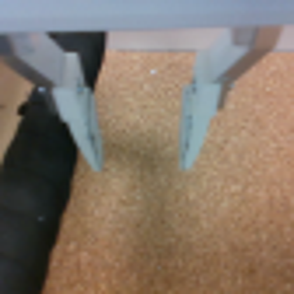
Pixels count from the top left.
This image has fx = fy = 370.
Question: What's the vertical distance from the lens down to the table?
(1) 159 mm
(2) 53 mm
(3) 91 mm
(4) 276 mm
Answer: 4

